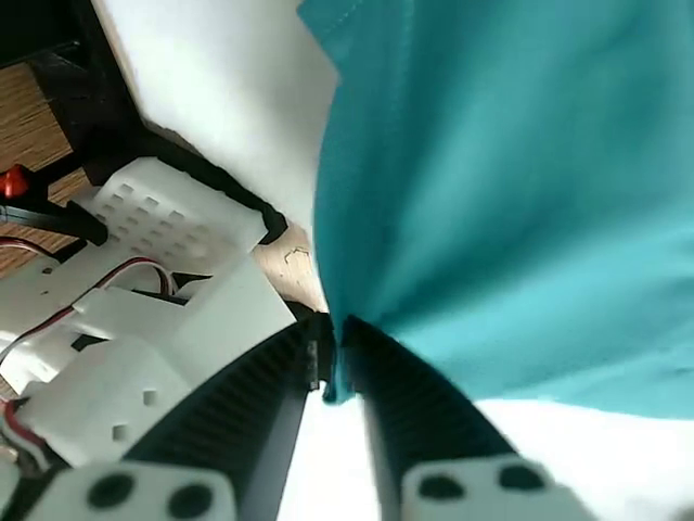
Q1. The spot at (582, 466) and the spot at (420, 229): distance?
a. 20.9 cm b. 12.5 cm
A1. b

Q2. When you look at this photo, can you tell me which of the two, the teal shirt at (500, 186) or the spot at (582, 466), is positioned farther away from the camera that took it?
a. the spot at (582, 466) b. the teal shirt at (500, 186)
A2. a

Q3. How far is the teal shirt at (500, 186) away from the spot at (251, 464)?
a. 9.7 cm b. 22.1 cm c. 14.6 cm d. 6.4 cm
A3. a

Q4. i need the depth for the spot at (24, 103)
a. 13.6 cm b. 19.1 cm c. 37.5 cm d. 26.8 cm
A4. b

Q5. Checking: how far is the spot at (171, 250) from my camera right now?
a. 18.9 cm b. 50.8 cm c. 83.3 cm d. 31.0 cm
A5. a

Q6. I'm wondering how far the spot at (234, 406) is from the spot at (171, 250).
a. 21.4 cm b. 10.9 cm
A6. b

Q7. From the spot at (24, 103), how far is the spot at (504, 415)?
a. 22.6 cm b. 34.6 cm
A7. a

